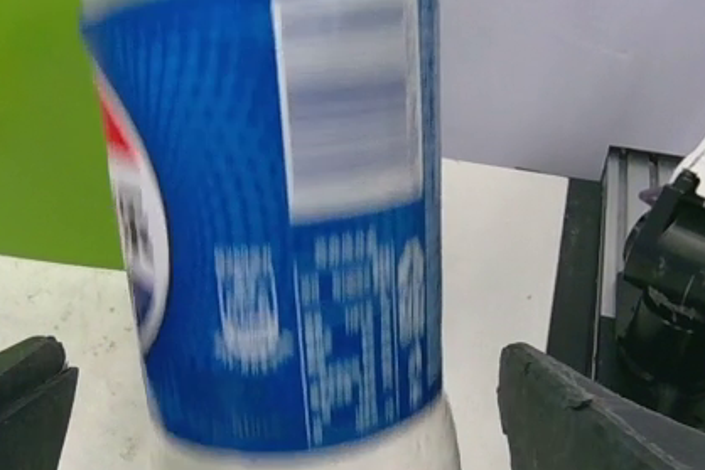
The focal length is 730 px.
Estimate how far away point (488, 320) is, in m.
0.58
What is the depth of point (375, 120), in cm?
10.8
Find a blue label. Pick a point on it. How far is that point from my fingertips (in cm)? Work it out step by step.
Where the fingertips would meet: pixel (279, 354), depth ≈ 14.9 cm
Blue label: pixel (265, 69), depth ≈ 10.0 cm
Ahead = object depth - fingertip depth = 10.0 - 14.9 = -4.9 cm
Right of the fingertips ≈ 0.0 cm
Down from the fingertips ≈ -4.5 cm
Straight-line distance = √(ahead² + right² + down²) = √((-4.9)² + 0.0² + (-4.5)²) = 6.7 cm
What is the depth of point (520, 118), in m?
0.77
